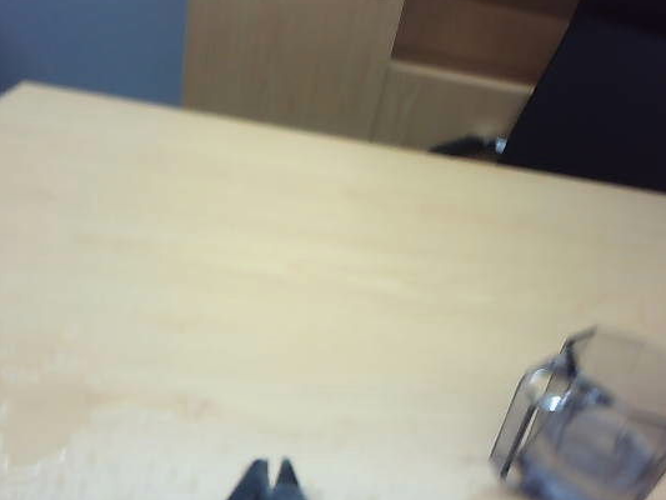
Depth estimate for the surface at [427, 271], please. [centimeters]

59.4 cm.

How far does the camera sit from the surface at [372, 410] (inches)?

15.7 in.

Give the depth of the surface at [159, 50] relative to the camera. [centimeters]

188.8 cm.

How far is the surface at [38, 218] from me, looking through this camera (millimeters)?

533 mm.

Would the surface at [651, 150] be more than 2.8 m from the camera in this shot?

Nope.

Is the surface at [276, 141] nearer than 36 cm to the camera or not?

Nope.

